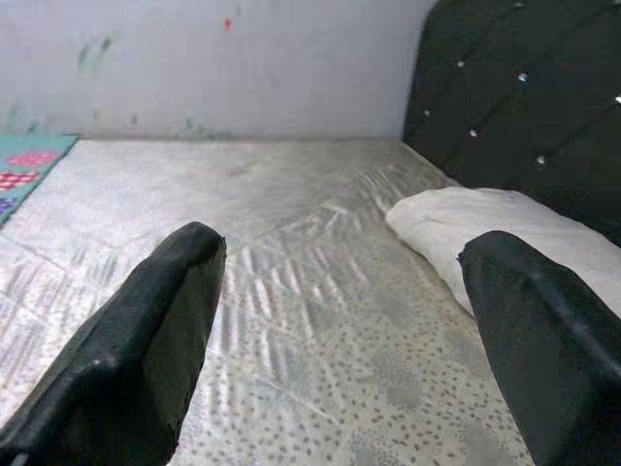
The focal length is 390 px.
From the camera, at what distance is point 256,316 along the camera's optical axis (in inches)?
27.10

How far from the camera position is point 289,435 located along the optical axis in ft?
1.663

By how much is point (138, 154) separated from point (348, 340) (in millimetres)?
1002

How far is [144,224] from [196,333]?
914mm

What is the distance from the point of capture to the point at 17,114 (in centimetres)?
132.7

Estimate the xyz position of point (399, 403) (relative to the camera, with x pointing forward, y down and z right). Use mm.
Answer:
(562, 245, 127)

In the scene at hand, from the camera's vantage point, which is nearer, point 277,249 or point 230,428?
point 230,428

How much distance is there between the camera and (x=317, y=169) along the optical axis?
4.300 ft

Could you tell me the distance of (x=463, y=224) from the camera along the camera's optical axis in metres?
0.787

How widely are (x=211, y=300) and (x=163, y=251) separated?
18mm

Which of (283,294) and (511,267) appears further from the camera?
(283,294)

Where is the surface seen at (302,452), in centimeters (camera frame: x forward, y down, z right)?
(48.9, 27.4, -0.9)

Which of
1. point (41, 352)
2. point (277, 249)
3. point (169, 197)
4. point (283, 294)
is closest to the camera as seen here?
point (41, 352)

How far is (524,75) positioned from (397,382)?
888mm

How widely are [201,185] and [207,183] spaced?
24 millimetres

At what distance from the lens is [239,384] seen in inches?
22.25

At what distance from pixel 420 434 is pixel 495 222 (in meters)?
0.430

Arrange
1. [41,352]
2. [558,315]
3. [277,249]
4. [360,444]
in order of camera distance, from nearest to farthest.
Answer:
[558,315], [360,444], [41,352], [277,249]

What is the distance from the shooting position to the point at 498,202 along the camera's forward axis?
0.840 metres

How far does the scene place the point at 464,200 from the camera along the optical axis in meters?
0.862

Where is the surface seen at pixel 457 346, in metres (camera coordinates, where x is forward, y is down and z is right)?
(0.670, 0.195, 0.250)

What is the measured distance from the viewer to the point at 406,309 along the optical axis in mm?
743

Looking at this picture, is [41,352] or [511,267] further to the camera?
[41,352]
